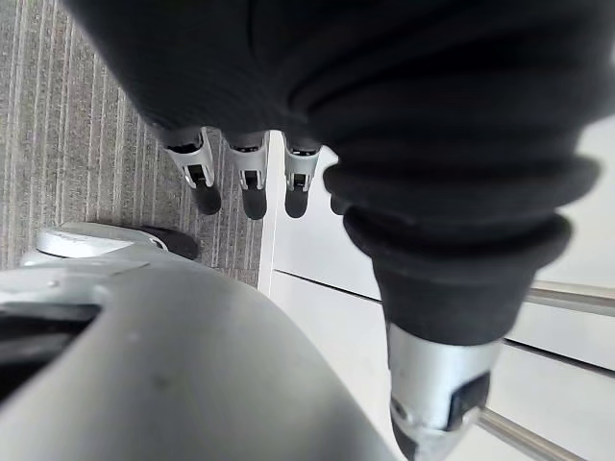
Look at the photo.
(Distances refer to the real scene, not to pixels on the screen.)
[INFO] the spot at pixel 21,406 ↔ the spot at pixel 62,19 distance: 0.674m
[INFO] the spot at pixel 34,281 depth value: 0.140m
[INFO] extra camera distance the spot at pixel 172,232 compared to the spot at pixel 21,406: 0.501m
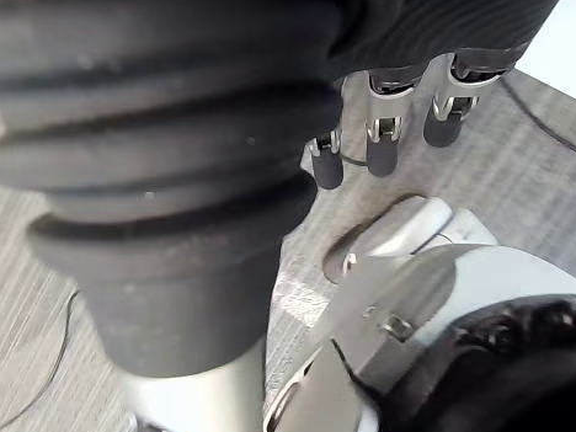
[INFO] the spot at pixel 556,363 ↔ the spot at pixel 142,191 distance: 0.092m
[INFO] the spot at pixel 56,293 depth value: 0.688m
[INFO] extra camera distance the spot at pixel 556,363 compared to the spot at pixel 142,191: 0.026m
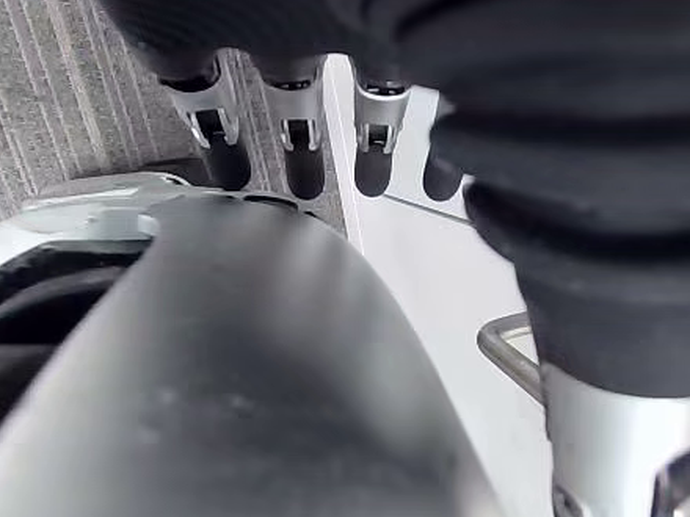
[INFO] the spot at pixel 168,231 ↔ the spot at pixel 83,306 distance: 0.034m
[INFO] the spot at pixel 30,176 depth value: 0.593m
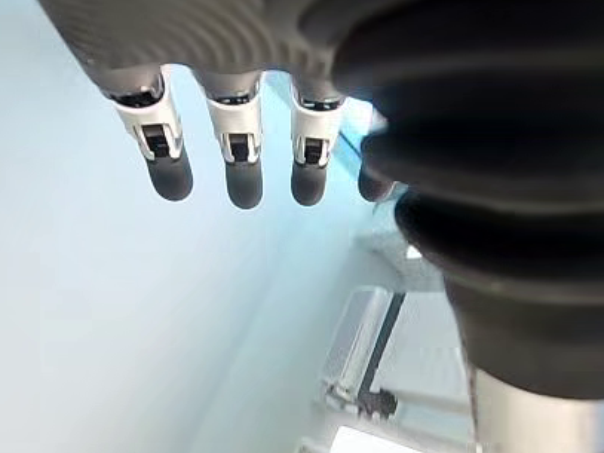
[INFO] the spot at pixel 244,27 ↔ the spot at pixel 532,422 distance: 0.084m
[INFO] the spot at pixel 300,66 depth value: 0.082m
